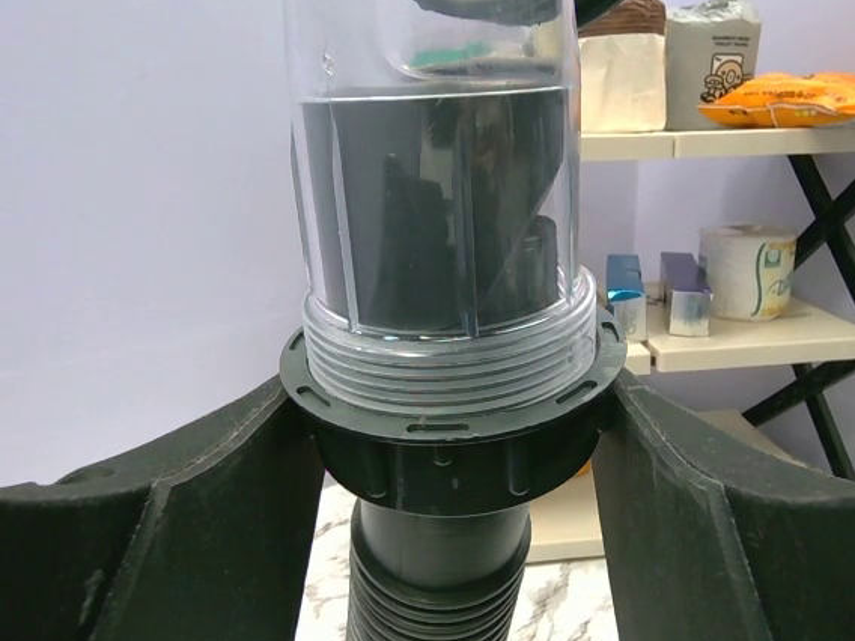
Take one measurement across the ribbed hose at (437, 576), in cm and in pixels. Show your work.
Physical span: about 3.8 cm
Opposite edges: (351, 574), (520, 579)
Apparent span = sqrt((520 - 351)^2 + (579 - 574)^2) = 169 px
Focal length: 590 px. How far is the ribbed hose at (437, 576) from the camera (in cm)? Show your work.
Depth = focal length * physical span / apparent span = 590 * 3.8 / 169 = 13.3 cm
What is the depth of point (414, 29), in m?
0.085
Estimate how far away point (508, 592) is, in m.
0.129
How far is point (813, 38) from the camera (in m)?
0.688
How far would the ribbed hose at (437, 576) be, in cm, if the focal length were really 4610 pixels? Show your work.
Depth = focal length * physical span / apparent span = 4610 * 3.8 / 169 = 103.7 cm
